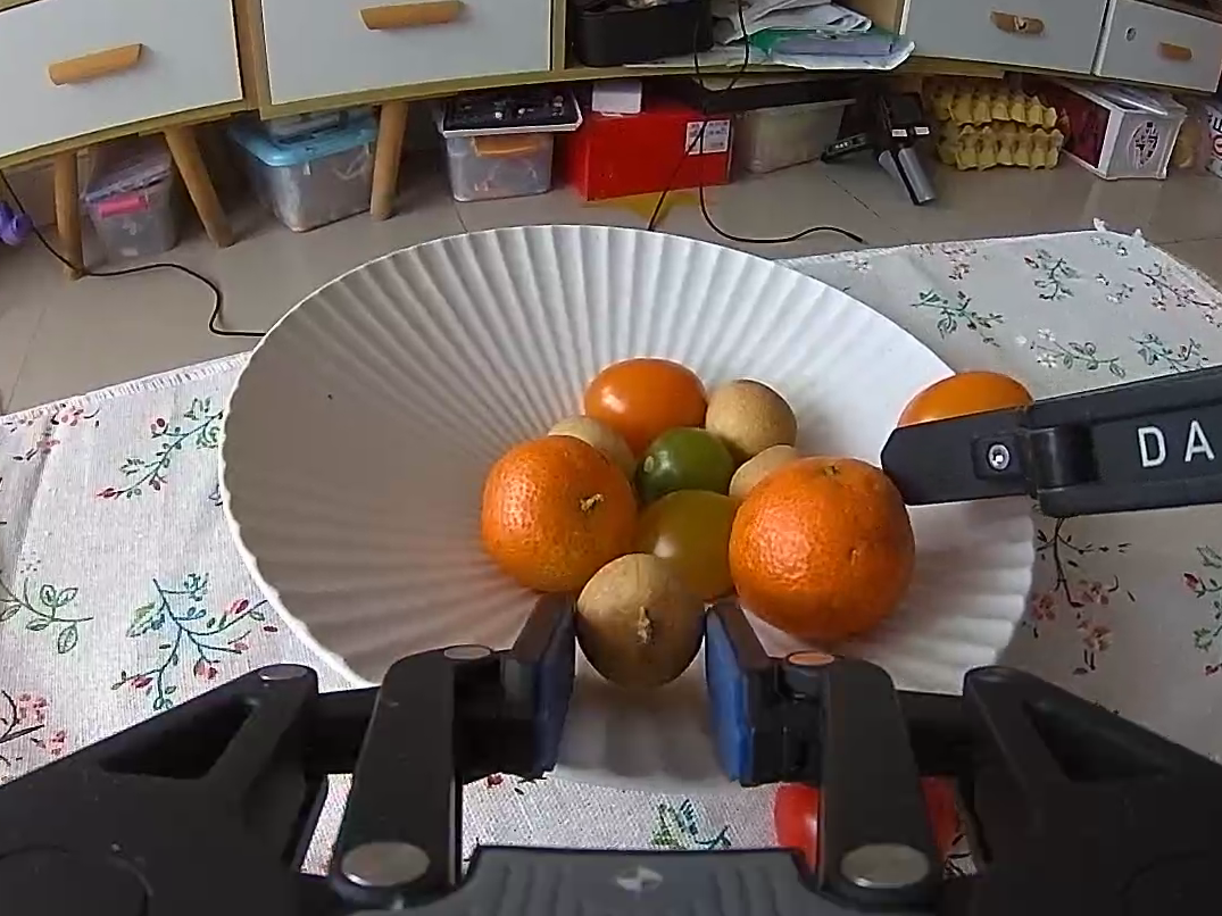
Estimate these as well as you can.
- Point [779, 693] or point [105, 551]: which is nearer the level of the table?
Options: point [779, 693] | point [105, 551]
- point [105, 551]
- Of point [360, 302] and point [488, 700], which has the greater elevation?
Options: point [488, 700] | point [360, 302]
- point [488, 700]
